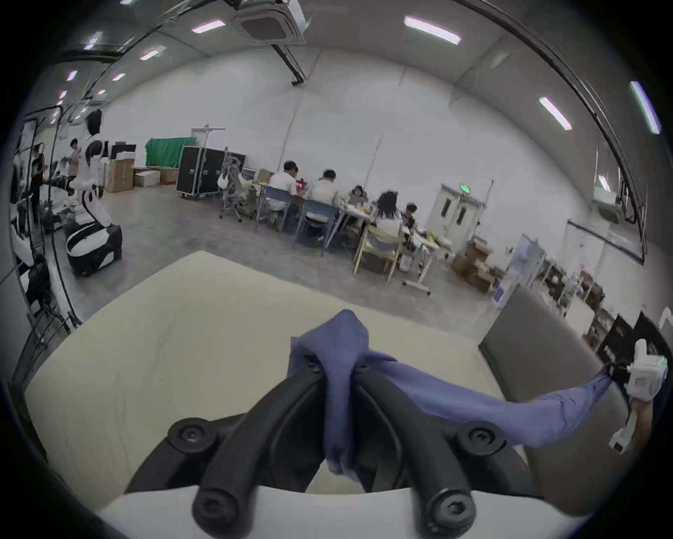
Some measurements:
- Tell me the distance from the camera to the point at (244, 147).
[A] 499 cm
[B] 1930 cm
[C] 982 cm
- [A] 499 cm
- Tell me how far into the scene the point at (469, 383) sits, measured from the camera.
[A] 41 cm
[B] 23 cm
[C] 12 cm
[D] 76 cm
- [D] 76 cm
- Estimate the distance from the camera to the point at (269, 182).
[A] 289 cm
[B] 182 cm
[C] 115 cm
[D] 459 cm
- [A] 289 cm
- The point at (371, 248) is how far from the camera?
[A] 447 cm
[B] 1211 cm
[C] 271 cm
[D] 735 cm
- [C] 271 cm
